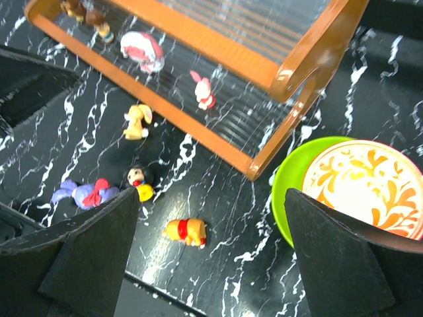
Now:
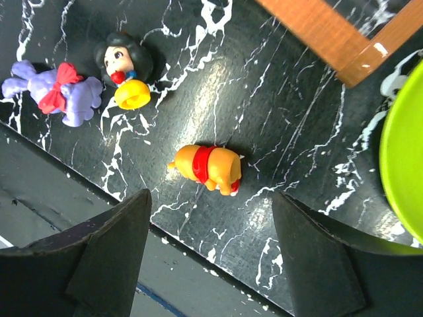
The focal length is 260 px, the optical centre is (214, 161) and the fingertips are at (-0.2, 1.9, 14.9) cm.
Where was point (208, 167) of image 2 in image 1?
[187, 228]
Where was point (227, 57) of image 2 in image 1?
[194, 172]
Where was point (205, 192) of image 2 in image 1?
[184, 252]
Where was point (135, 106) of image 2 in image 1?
[143, 199]
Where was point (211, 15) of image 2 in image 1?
[185, 154]
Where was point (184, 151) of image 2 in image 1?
[172, 222]
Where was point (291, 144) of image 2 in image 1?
[231, 215]
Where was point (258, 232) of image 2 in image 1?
[219, 275]
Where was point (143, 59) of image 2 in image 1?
[149, 175]
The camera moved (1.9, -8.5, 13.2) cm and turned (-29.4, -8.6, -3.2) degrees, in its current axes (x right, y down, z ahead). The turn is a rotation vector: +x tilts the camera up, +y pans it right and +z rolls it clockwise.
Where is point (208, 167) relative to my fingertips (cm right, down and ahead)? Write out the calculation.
In image 1: (187, 228)
Lens distortion: small
Without the rotation = (187, 228) rotated by (29.4, 8.6, 3.2) degrees = (227, 91)
Shift in y = 91 - 167 = -76 px
Pixels from centre = 91 - 161 = -70 px
Depth = (focal length × move down - pixels from centre × move ahead) / shift = (260 × (-8.5) - (-70) × 13.2) / (-76) = (-2210 - (-924)) / (-76) = -1286 / (-76) = 16.9 cm
Right of the camera = (x - centre x) × depth / focal length = (208 - 214) × 16.9 / 260 = -0.4 cm
Down from the camera = (y - centre y) × depth / focal length = (167 - 161) × 16.9 / 260 = 0.4 cm
From the fingertips = (right, down, depth) - fingertips = (-0.4, 0.4, 16.9) - (-0.2, 1.9, 14.9) = (-0.2, -1.5, 2.0) cm
Is that point where the fingertips would close? no
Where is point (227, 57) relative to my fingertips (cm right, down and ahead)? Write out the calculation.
In image 1: (194, 172)
Lens distortion: small, but the point shifts too little to triangulate reliably
Depth ≈ 17.9 cm
Right of the camera = (x - centre x) × depth / focal length = (227 - 214) × 17.9 / 260 = 0.9 cm
Down from the camera = (y - centre y) × depth / focal length = (57 - 161) × 17.9 / 260 = -7.2 cm
From the fingertips = (right, down, depth) - fingertips = (0.9, -7.2, 17.9) - (-0.2, 1.9, 14.9) = (1.1, -9.1, 3.0) cm
Is that point where the fingertips would close? no
